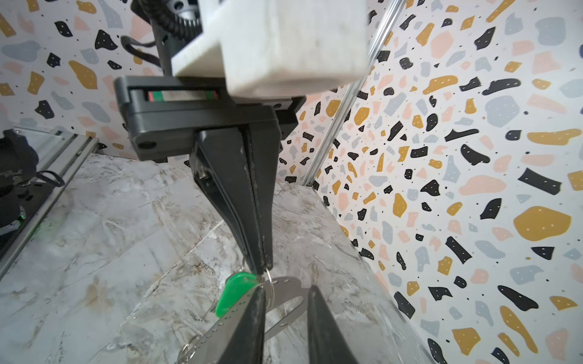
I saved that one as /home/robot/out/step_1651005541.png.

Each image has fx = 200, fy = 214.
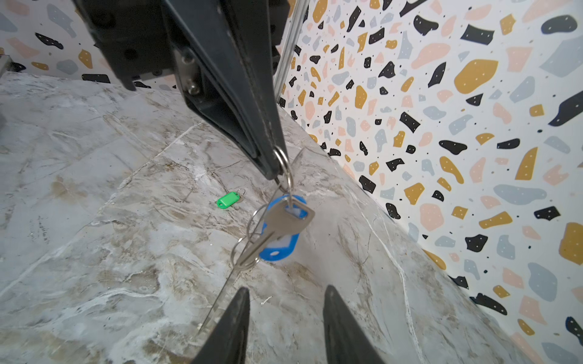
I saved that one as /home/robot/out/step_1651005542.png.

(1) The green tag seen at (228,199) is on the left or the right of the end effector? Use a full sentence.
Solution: The green tag seen at (228,199) is positioned to the gripper's left.
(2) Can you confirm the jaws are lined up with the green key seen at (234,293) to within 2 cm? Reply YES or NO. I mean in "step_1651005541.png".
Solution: NO
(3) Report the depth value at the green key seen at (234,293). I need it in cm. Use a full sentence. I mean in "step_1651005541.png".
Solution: The image puts the green key seen at (234,293) at a depth of 13 cm.
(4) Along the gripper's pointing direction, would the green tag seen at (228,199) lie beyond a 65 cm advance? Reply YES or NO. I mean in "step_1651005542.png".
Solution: NO
